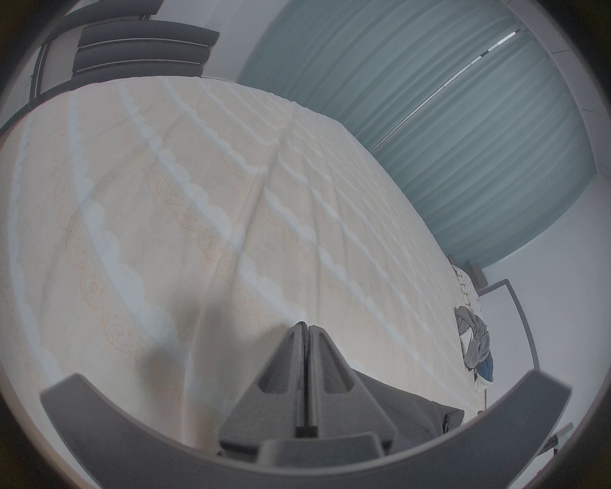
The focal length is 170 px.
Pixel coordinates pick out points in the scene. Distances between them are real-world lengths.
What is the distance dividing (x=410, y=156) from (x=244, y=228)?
149.8cm

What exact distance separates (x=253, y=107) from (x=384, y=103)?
129.2 centimetres

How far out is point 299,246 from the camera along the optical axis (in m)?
0.163

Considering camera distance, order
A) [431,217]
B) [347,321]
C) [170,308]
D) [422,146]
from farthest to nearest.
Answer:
[431,217], [422,146], [347,321], [170,308]

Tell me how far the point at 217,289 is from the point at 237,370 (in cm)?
5.2

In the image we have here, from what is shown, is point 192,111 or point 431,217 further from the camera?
point 431,217

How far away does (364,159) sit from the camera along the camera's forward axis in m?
0.680

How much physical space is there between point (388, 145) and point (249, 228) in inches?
57.57

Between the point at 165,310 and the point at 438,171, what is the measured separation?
65.33 inches

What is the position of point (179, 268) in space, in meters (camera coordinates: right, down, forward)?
(-0.078, 0.015, 0.088)

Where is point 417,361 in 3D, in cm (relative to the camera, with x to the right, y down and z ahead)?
(17.4, 18.0, 19.0)

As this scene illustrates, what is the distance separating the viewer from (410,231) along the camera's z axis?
1.701 ft

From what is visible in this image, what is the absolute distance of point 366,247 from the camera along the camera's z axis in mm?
248

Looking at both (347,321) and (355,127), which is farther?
(355,127)

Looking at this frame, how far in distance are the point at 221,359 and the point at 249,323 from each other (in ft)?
0.096

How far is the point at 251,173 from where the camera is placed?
17.4cm

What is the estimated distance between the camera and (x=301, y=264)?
0.500 ft

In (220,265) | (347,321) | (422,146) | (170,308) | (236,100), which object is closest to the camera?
(170,308)

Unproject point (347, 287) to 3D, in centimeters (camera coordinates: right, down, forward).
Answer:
(4.9, 4.8, 17.7)

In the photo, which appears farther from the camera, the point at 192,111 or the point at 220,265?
the point at 192,111

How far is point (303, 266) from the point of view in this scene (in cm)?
15.3

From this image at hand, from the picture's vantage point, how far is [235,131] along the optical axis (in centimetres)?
20.0

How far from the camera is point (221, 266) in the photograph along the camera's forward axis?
0.106 meters
